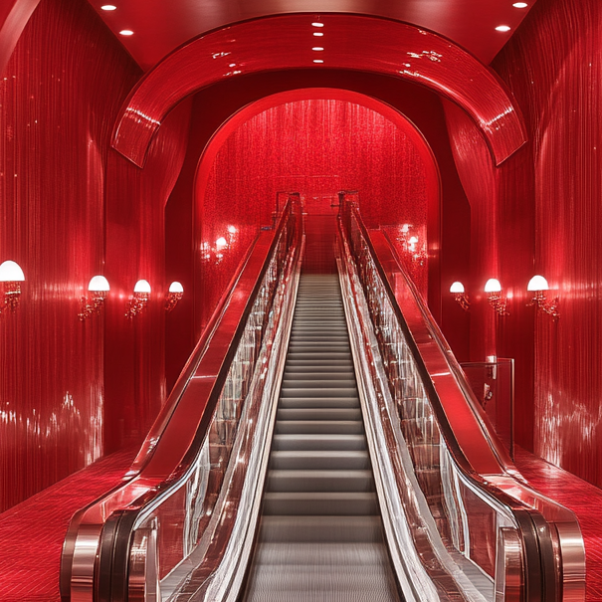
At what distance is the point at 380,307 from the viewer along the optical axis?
10.2m

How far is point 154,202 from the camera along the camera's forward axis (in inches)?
619

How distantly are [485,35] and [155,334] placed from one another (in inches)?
292

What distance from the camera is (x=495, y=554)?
13.7 ft

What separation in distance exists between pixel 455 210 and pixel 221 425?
1105cm

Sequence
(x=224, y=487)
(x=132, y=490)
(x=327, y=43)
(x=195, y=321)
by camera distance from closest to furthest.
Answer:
(x=132, y=490)
(x=224, y=487)
(x=327, y=43)
(x=195, y=321)

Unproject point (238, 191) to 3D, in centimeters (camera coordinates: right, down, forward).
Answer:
(-152, -266, 2218)

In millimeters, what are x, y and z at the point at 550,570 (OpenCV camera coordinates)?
(1038, 1118, 3848)

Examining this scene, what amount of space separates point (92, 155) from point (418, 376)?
6240mm

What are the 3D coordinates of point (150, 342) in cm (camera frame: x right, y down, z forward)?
(-247, 68, 1520)

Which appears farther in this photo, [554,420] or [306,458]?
[554,420]

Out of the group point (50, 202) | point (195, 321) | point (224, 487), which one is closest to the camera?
point (224, 487)

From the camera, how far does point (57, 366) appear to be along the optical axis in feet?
33.0

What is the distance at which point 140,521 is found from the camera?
4.05 meters

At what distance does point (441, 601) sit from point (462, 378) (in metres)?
1.92

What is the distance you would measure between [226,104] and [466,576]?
13.1 m

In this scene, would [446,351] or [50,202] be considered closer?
[446,351]

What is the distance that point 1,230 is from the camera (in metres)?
8.30

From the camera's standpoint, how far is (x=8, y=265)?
25.9 ft

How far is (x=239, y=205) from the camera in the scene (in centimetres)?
2217

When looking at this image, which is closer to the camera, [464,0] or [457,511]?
[457,511]

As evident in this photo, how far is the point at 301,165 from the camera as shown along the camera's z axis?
22.9m

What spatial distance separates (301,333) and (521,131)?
13.4 ft
